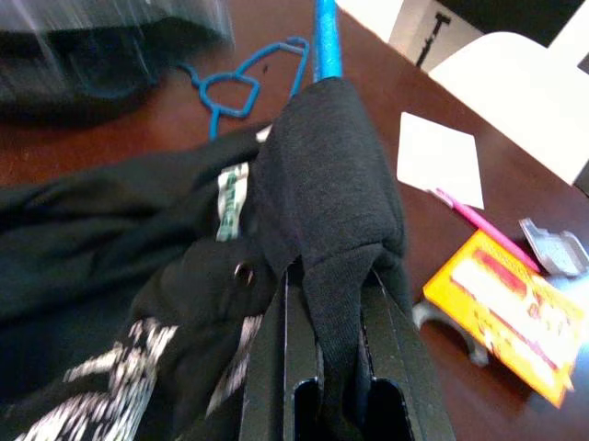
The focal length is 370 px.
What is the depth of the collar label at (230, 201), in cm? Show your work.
Actual size: about 1.9 cm
Edges: (217, 201), (243, 202)
Apparent size = sqrt((243 - 217)^2 + (202 - 201)^2) = 26 px
Depth = focal length * actual size / apparent size = 370 * 1.9 / 26 = 27.0 cm
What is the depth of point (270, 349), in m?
0.07
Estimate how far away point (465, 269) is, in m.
0.30
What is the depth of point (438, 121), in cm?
48.0
